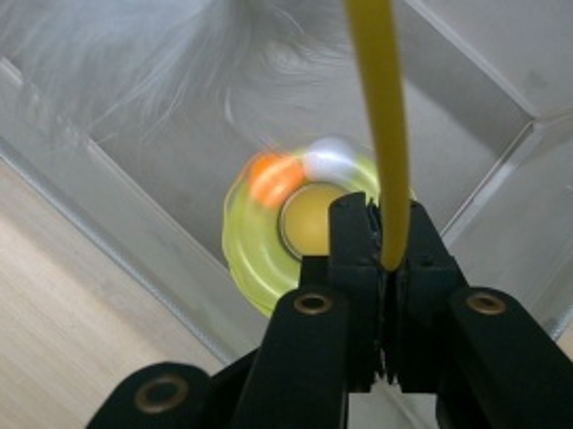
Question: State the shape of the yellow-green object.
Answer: Round, like a ring

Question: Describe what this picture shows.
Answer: A black gripper holds a thin yellow stick over a grey bin containing a round yellow-green object with blurry orange and white balls, with wispy white feathers or fur at the top left.

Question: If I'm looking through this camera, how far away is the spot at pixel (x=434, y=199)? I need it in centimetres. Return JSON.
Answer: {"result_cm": 37.0}

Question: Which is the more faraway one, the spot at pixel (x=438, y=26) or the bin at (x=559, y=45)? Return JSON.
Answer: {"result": "spot at pixel (x=438, y=26)"}

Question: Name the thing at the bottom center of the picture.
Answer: A black robotic gripper

